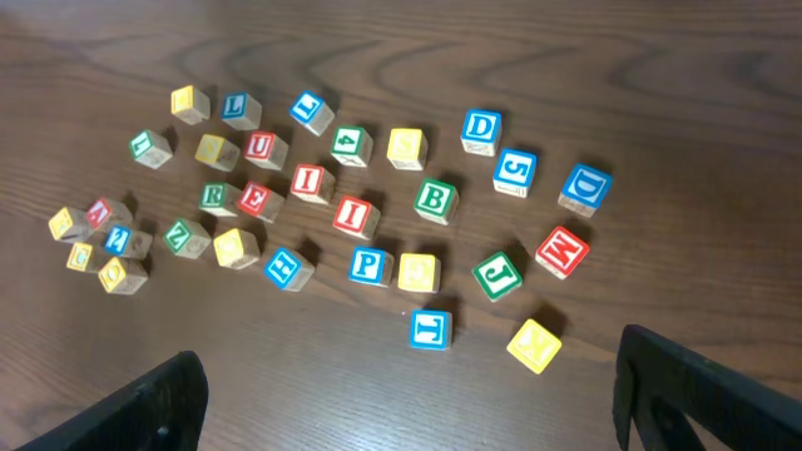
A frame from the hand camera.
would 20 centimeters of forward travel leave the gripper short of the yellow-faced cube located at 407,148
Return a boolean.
True
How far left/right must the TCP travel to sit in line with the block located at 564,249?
Right by 13.0 centimeters
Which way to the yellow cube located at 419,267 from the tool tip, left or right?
Right
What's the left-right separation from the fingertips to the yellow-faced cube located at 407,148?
Right by 0.8 centimeters
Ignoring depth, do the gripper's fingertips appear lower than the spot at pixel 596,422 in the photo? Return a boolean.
False
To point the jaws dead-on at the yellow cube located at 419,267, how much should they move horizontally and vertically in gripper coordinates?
Right by 1.7 centimeters and down by 10.7 centimeters
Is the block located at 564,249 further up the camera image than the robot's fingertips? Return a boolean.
True
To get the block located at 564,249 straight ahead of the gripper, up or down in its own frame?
Down
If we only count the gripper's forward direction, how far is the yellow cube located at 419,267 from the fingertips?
About 22.8 centimeters
